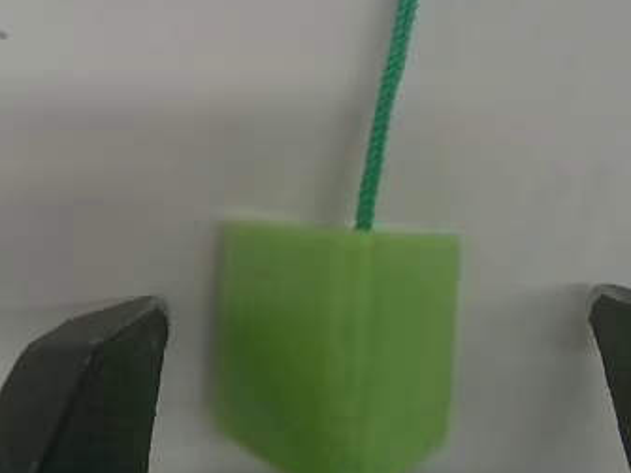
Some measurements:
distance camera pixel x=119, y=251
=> roughly 10.5 cm
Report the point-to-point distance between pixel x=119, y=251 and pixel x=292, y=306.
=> roughly 3.0 cm
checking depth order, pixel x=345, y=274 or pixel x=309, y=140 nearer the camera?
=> pixel x=345, y=274
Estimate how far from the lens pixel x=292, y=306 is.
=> roughly 8.9 cm
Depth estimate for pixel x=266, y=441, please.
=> roughly 9.3 cm
